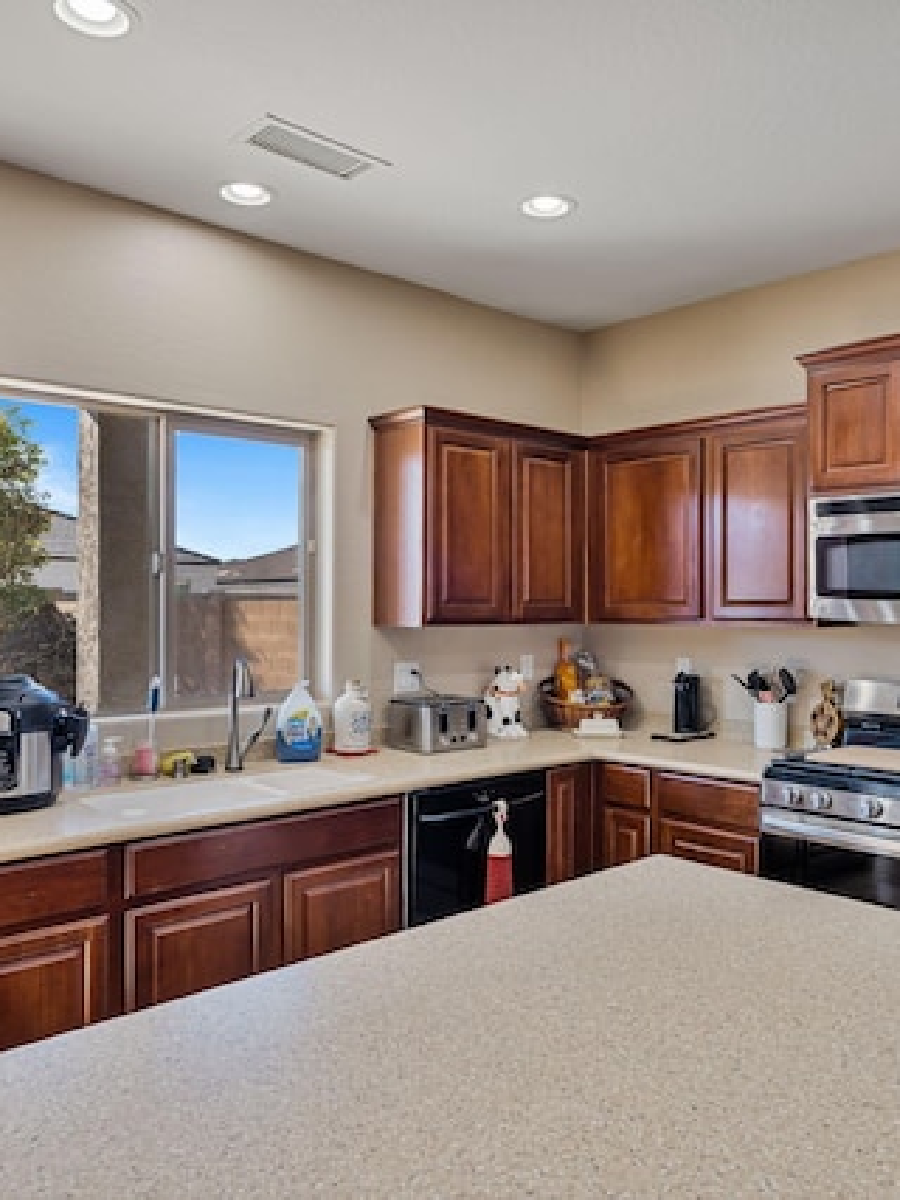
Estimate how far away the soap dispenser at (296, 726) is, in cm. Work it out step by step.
Edge pixels: (300, 680), (302, 762)
Physical size ≈ 29.1 cm
Size in pixels = √((302 − 300)² + (762 − 680)²) = 82 px
Focal length ≈ 980 px
Depth = focal length × physical size ÷ size in pixels = 980 × 29.1 ÷ 82 = 347.8 cm
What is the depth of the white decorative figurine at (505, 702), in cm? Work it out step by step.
Edge pixels: (504, 665), (506, 739)
Physical size ≈ 30.9 cm
Size in pixels = √((506 − 504)² + (739 − 665)²) = 74 px
Depth = focal length × physical size ÷ size in pixels = 980 × 30.9 ÷ 74 = 409.2 cm
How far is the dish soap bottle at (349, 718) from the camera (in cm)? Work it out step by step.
Edge pixels: (352, 679), (352, 756)
Physical size ≈ 28.3 cm
Size in pixels = 756 − 679 = 77 px
Depth = focal length × physical size ÷ size in pixels = 980 × 28.3 ÷ 77 = 360.2 cm
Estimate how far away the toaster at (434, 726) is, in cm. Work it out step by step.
Edge pixels: (385, 721), (485, 721)
Physical size ≈ 38.2 cm
Size in pixels = 485 − 385 = 100 px
Depth = focal length × physical size ÷ size in pixels = 980 × 38.2 ÷ 100 = 374.4 cm
